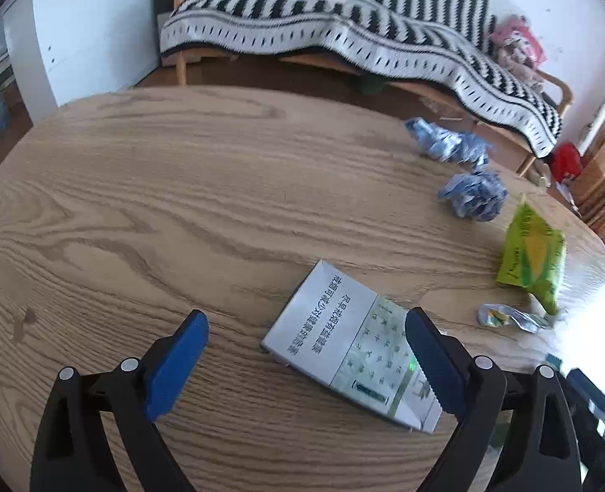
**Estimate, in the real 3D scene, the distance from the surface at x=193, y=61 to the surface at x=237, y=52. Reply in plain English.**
The straight-line distance between the surface at x=193, y=61 and the surface at x=237, y=52 is 0.777 m.

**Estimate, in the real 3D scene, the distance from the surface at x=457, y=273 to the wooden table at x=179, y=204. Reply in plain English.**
The straight-line distance between the surface at x=457, y=273 and the wooden table at x=179, y=204 is 0.196 m.

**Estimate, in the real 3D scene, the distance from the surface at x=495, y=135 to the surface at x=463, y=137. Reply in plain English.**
The straight-line distance between the surface at x=495, y=135 and the surface at x=463, y=137 is 1.674 m.

